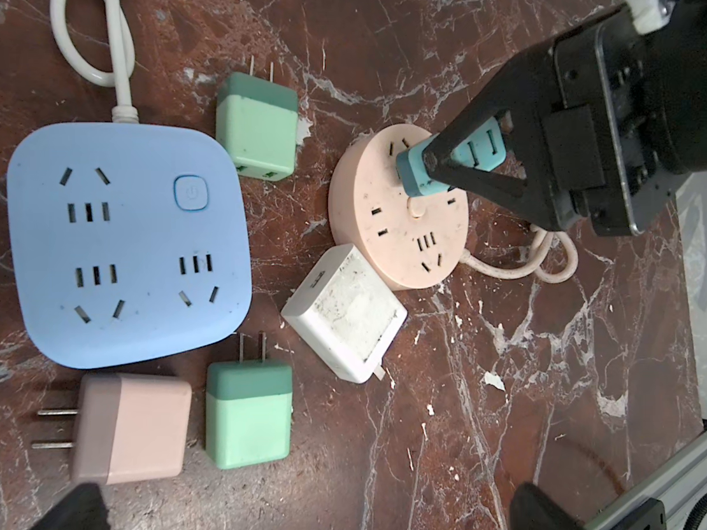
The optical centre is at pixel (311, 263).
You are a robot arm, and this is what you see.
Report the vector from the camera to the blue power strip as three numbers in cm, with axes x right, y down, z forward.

(-8.0, -0.9, 18.7)

